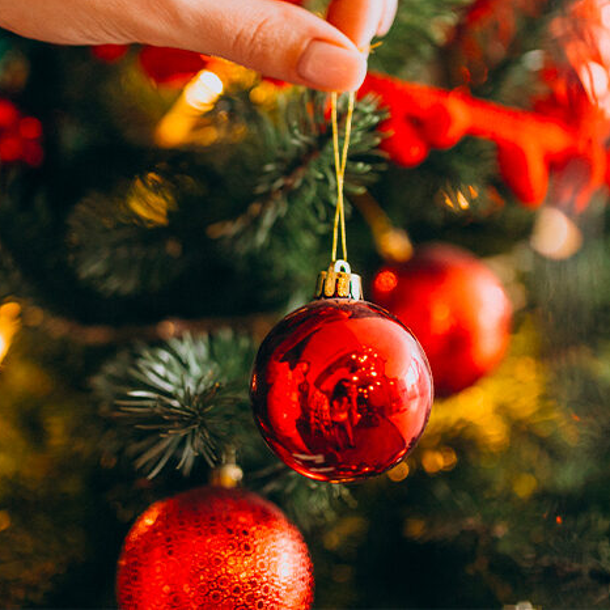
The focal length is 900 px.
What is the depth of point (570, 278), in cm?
37.8
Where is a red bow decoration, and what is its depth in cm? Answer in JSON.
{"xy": [508, 134], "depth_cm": 32.3}
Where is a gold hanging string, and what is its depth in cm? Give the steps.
Position in the image: (339, 172)
Opposite edges: (334, 262), (339, 94)
Size in pixels = sqrt((339 - 334)^2 + (262 - 94)^2) = 168 px
True size: about 5.4 cm
Depth = focal length * true size / size in pixels = 900 * 5.4 / 168 = 28.9 cm
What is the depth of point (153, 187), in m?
0.34
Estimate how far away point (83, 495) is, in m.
0.38
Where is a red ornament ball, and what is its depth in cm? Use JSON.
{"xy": [571, 51], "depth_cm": 33.3}
